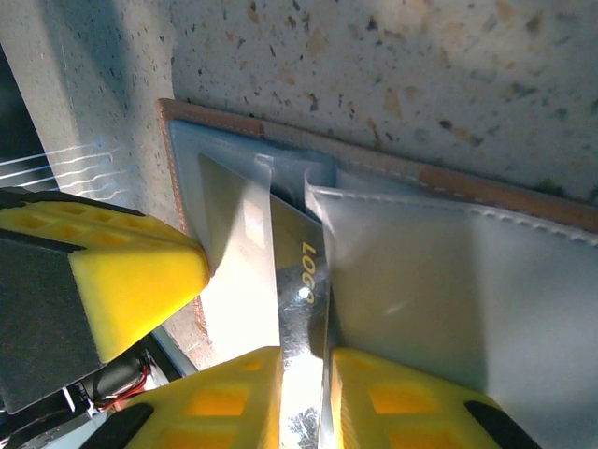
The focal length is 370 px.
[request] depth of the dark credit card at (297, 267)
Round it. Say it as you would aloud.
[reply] Nine centimetres
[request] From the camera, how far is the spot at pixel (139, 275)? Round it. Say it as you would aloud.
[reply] Eleven centimetres
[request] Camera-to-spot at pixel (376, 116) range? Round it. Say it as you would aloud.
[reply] Seven centimetres
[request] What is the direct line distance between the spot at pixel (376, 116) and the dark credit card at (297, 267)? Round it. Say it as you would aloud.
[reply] Four centimetres
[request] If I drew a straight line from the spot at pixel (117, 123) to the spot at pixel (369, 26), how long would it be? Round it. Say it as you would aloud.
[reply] Seventeen centimetres
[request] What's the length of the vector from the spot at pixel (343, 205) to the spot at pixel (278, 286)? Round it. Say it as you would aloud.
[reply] Four centimetres
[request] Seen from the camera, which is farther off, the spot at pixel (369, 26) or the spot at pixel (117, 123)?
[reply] The spot at pixel (117, 123)
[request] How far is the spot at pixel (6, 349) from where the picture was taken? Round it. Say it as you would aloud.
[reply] Ten centimetres
